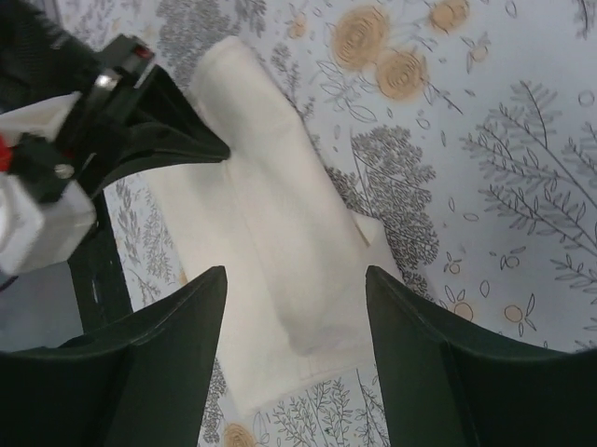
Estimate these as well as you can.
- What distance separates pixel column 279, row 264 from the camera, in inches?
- Roughly 10.6in.
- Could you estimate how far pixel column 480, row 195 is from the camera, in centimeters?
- Roughly 19.3cm.
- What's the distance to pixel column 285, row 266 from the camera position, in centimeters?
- Roughly 26.5cm.
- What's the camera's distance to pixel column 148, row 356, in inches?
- Roughly 2.9in.
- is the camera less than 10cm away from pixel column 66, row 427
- Yep.
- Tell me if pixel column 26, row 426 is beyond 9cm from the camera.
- Nope.
